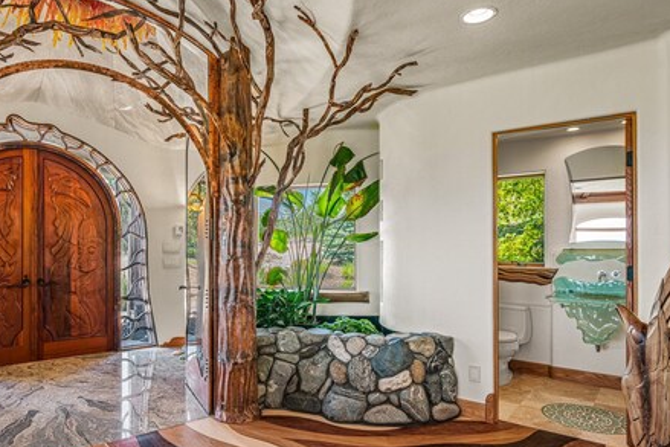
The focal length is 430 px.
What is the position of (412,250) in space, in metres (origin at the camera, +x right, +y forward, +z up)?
(0.60, 3.62, -0.23)

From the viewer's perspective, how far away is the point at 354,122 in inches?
171

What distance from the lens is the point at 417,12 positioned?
249 centimetres

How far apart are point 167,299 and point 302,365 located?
2.52 meters

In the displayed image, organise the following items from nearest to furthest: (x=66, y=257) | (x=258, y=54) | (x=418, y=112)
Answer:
(x=258, y=54)
(x=418, y=112)
(x=66, y=257)

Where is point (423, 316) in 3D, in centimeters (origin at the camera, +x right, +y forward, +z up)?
(67, 350, -74)

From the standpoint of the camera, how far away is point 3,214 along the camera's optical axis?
13.2 ft

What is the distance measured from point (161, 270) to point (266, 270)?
1.38m

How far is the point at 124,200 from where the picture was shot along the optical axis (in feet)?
16.0

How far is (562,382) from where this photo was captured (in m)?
4.25

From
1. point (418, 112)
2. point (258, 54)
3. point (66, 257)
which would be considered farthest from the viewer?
point (66, 257)

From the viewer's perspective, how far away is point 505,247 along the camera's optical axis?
477 centimetres

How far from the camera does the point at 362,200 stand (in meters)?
3.97

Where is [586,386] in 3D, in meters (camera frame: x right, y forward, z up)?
(2.21, 4.16, -1.47)

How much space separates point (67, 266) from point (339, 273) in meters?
3.00

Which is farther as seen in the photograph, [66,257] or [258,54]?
[66,257]

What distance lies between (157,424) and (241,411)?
58 cm

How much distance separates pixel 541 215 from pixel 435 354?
2.16 meters

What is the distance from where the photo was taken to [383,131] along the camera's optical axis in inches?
156

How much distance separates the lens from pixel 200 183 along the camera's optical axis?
14.6 ft

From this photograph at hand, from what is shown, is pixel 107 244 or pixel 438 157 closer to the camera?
pixel 438 157

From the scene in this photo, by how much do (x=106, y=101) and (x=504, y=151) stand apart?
419 centimetres

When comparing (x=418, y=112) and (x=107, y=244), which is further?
(x=107, y=244)
